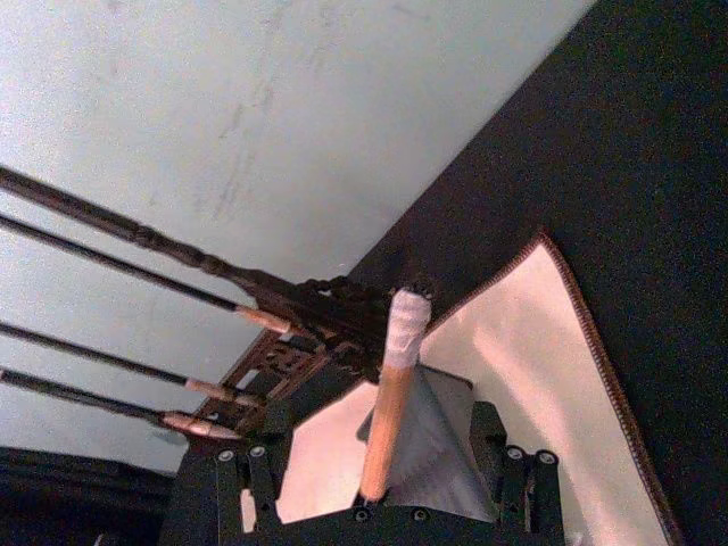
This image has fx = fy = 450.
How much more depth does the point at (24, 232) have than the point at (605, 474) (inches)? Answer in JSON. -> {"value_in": 2.3}
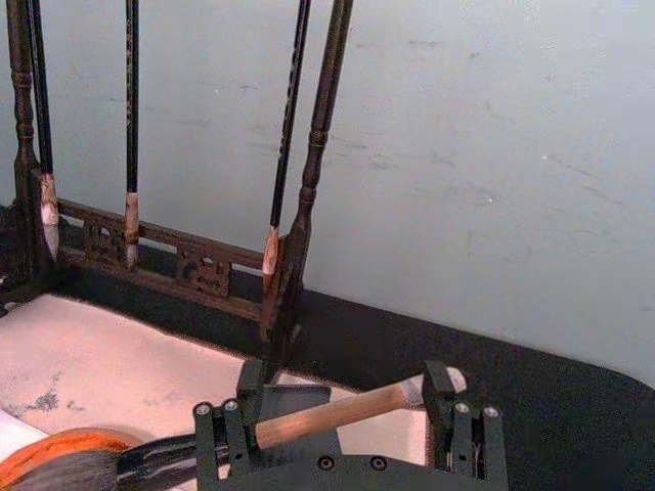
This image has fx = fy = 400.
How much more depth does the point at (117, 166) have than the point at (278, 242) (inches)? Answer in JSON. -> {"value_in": 8.6}
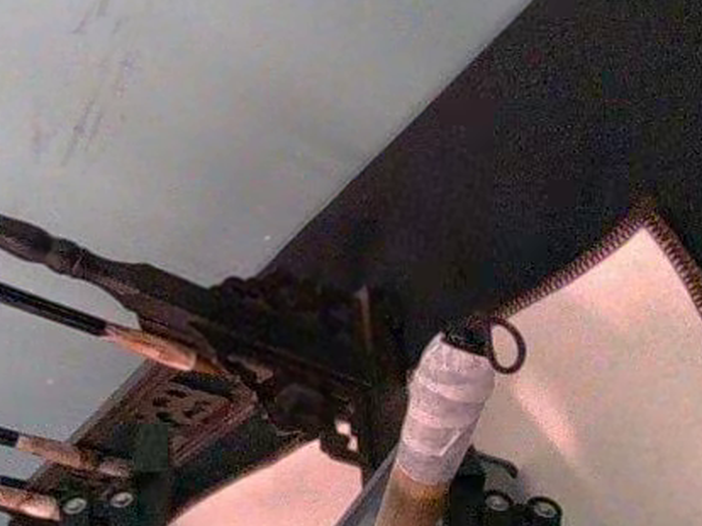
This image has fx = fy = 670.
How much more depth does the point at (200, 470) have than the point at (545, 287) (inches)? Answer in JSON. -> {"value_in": 6.9}
